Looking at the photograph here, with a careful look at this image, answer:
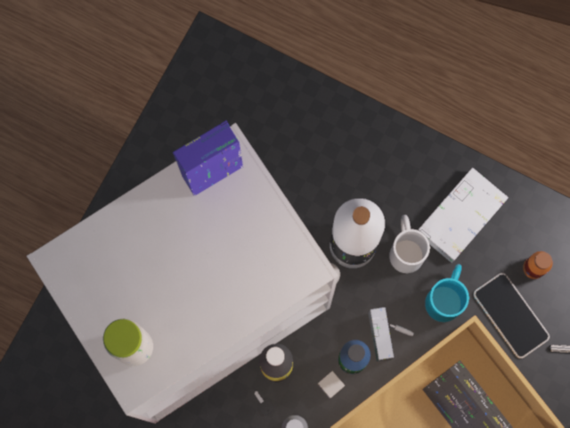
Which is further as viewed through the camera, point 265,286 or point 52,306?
point 52,306

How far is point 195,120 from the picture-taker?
2.527 metres

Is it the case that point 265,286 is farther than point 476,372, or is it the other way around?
point 476,372

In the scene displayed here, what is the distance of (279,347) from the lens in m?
2.283

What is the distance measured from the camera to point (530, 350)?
2.432 metres

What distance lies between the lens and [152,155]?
2.514 meters

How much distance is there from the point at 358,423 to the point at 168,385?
0.536 meters

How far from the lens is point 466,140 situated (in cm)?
336.9

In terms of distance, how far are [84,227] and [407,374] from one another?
0.724m

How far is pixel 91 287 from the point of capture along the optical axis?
202.8 centimetres

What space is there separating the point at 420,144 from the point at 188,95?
46.5 cm

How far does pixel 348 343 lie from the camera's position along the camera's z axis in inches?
91.55

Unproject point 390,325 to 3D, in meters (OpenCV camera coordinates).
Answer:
(0.199, 0.211, 2.443)

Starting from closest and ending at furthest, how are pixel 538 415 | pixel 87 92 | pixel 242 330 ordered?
pixel 242 330 → pixel 538 415 → pixel 87 92

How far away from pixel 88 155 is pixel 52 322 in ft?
3.221

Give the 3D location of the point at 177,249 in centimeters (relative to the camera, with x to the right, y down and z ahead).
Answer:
(-16.9, 5.5, 203.9)

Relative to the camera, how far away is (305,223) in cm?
248.8

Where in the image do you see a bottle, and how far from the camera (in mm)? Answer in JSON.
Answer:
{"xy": [354, 357], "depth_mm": 2282}
